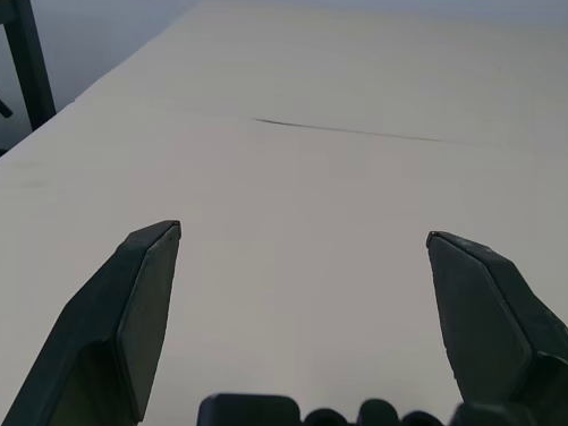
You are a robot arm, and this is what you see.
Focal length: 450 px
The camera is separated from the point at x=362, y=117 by 45 cm.
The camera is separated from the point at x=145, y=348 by 9 cm.
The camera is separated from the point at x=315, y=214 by 31 cm.
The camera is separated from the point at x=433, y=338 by 22 cm.
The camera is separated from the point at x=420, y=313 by 23 cm.
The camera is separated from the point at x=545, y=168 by 37 cm.
